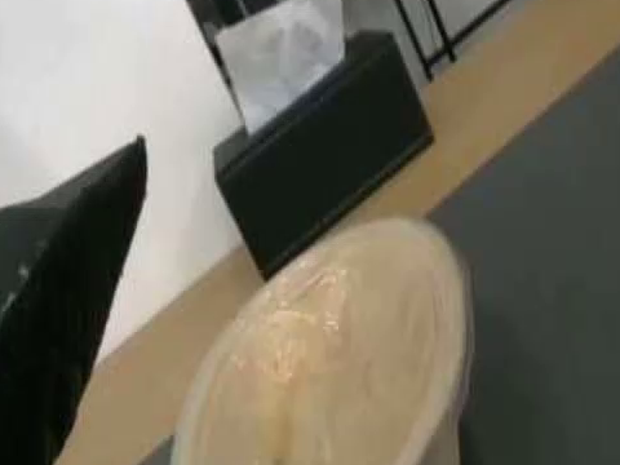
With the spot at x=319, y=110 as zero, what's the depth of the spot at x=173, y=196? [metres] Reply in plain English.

The spot at x=173, y=196 is farther by 0.163 metres.

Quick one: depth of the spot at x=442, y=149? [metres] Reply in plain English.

Estimated at 0.584 metres.

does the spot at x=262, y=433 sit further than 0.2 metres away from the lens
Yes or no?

Yes

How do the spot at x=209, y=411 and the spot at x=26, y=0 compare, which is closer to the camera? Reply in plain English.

The spot at x=209, y=411 is the nearer one.

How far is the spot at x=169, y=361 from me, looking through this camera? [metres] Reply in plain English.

The camera is 0.618 metres from the spot at x=169, y=361.

